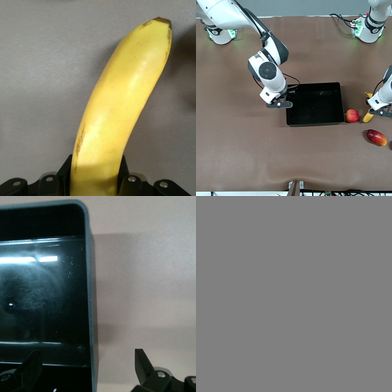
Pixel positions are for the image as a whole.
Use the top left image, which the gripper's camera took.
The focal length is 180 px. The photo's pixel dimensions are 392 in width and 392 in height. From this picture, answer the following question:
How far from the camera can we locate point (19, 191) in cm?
10.4

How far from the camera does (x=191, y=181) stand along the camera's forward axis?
0.168 metres

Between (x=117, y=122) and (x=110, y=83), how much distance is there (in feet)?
0.077

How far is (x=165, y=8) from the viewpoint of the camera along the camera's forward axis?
0.465 ft

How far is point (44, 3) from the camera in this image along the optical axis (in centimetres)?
15.5

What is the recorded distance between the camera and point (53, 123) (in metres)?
0.177

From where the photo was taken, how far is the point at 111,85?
0.106 meters

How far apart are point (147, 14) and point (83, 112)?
0.330 feet

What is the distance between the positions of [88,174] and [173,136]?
0.092m

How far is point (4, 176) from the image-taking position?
0.650 ft

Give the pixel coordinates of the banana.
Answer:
(119, 106)

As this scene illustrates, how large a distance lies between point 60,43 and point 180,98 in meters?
0.116

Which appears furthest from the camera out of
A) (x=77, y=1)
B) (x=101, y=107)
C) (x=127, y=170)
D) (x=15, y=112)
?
(x=15, y=112)

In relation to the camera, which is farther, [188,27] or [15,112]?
[15,112]

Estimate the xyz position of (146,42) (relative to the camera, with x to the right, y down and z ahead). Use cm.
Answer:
(2.9, -3.3, 10.6)

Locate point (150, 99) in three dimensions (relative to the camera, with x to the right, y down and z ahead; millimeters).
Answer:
(47, 1, 158)

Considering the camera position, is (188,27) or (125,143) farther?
(188,27)

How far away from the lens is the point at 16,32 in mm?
164
